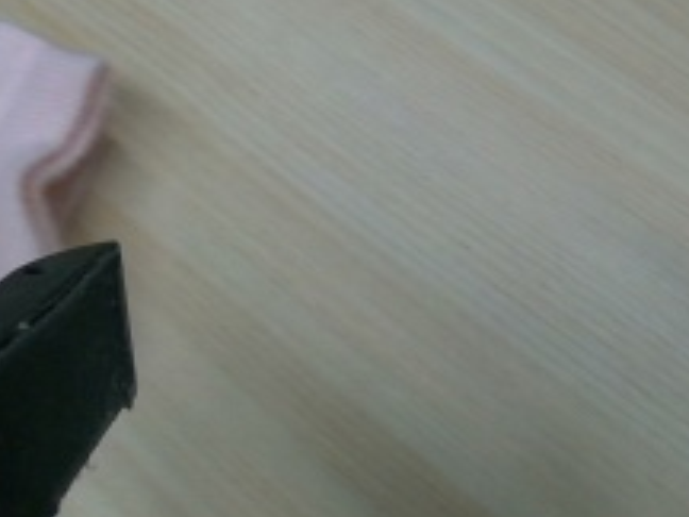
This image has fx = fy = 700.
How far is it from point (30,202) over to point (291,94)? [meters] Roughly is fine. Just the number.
0.06
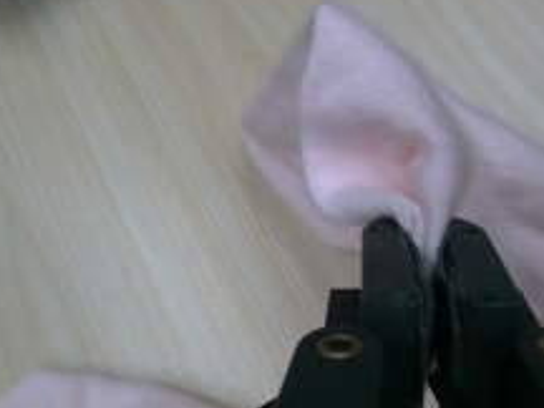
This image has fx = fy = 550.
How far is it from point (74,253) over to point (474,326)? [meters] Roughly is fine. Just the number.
0.18
